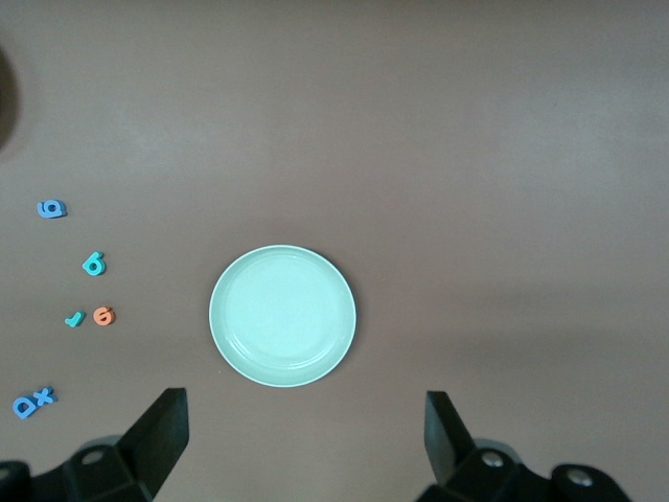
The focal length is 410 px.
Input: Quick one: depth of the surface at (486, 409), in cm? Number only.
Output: 58.0
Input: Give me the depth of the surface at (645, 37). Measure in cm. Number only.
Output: 50.8
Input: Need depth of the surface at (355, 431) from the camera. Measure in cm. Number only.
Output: 59.2
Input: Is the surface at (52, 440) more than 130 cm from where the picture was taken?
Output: Nope
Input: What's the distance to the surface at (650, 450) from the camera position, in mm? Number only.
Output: 581
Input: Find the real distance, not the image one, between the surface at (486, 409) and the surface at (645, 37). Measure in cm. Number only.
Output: 53.3
